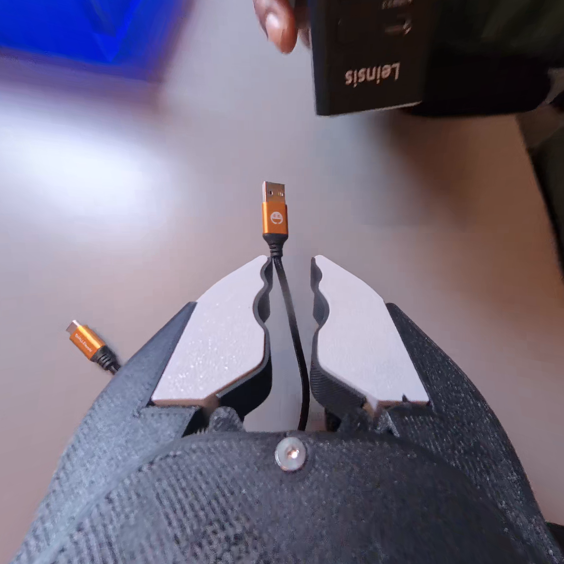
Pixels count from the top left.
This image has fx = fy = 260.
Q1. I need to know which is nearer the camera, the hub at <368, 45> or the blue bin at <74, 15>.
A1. The hub.

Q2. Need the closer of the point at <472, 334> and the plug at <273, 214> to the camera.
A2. The plug at <273, 214>.

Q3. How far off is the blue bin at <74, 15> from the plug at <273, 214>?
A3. 9.3in.

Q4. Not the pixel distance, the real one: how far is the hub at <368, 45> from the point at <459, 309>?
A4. 6.8in.

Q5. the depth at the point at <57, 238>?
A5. 7.4in.

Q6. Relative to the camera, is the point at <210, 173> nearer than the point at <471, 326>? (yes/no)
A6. No.

